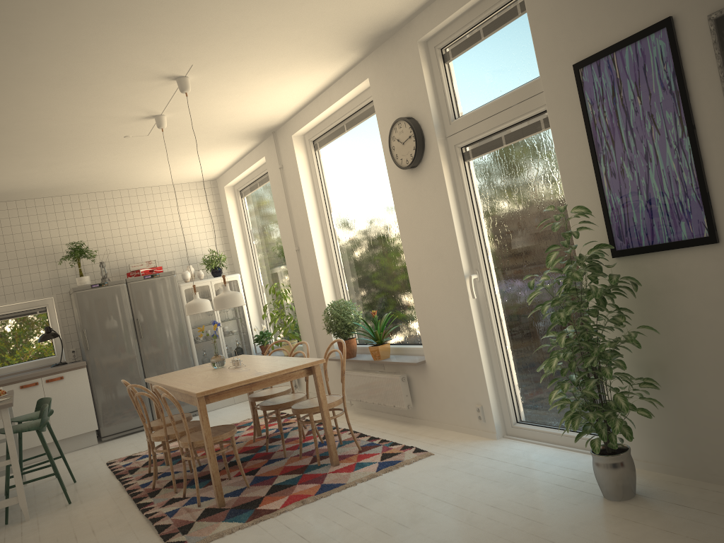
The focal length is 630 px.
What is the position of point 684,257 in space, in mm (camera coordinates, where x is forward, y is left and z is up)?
(2849, -1467, 42)

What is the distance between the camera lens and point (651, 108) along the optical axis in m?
2.85

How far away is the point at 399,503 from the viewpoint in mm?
3451

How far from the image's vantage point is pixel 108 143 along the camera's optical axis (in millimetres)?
5733

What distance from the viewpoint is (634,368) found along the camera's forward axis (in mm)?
3183

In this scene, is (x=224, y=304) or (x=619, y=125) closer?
(x=619, y=125)

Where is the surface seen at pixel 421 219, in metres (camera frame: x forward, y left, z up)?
(4.55, -0.43, 0.34)

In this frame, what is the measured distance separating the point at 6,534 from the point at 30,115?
2.97 metres

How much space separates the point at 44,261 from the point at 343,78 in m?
4.43

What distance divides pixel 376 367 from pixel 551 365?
2697 mm

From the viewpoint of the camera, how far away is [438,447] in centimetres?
433

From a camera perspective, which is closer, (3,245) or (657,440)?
(657,440)

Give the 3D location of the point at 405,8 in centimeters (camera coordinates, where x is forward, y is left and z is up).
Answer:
(404, -28, 167)

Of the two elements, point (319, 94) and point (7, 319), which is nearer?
point (319, 94)

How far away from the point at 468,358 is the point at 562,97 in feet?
6.18

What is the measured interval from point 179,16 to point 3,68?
45.4 inches

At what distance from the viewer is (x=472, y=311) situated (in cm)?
424

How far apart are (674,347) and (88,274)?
6.61 m

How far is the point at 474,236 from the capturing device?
13.8 ft

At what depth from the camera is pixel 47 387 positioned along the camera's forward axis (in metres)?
6.71

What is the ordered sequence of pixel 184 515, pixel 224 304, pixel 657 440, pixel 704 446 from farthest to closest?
pixel 224 304
pixel 184 515
pixel 657 440
pixel 704 446

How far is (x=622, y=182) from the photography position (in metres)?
3.04

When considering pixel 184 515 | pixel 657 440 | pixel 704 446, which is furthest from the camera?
pixel 184 515
